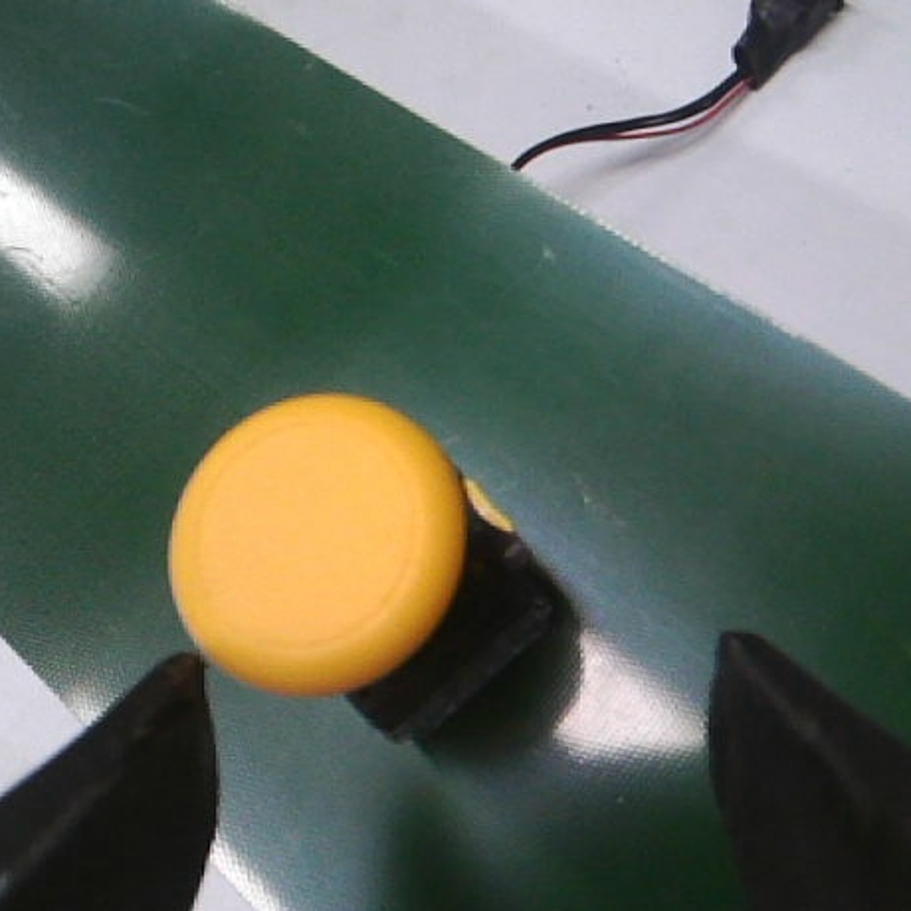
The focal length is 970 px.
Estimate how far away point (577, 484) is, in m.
0.192
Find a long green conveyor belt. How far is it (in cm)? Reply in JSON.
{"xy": [121, 226], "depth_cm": 23.9}
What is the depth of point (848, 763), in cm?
8.4
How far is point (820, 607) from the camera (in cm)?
17.5
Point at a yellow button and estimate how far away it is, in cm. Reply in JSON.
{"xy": [319, 533], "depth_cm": 12.4}
